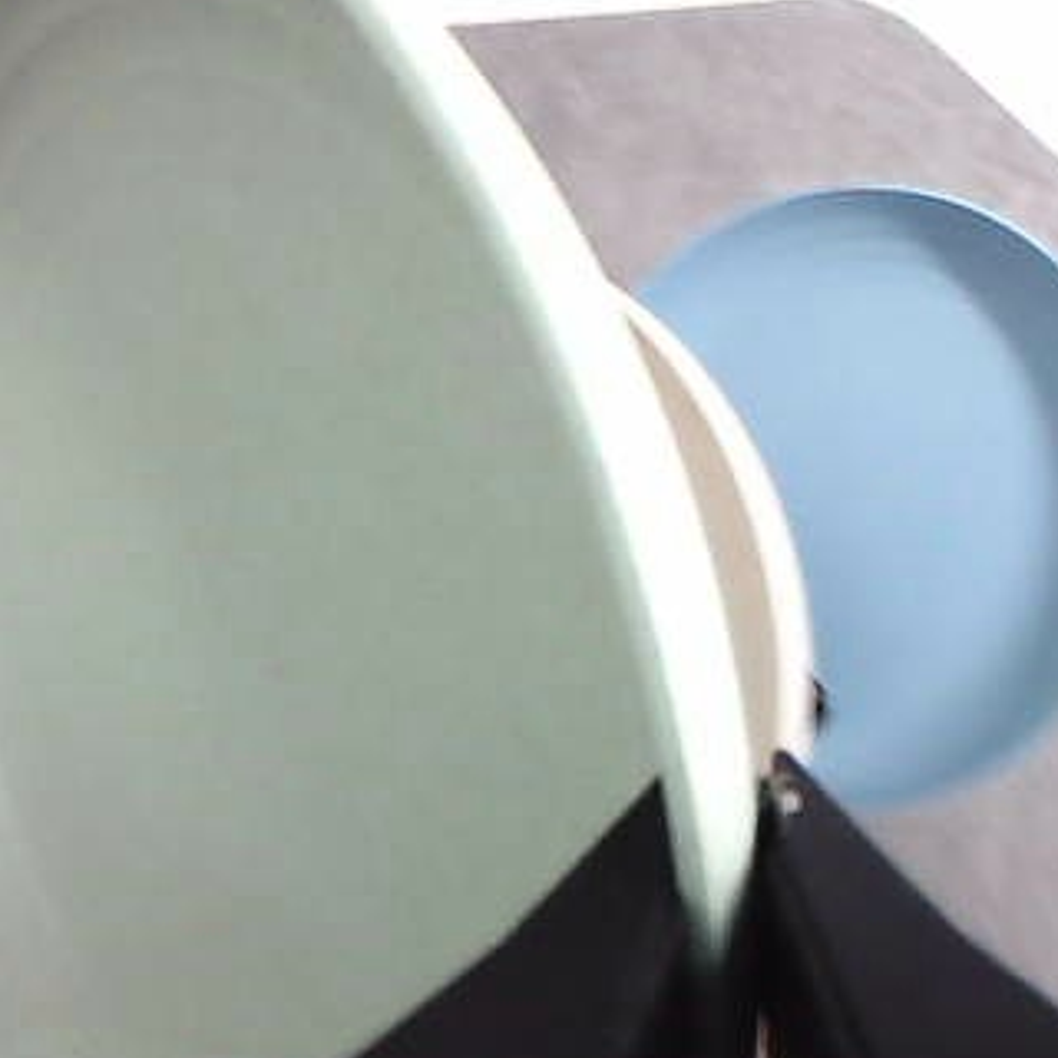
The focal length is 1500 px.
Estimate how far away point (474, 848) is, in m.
0.16
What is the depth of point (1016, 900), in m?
0.53
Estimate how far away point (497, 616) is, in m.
0.15
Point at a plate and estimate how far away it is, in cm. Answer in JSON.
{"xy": [940, 398], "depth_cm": 47.5}
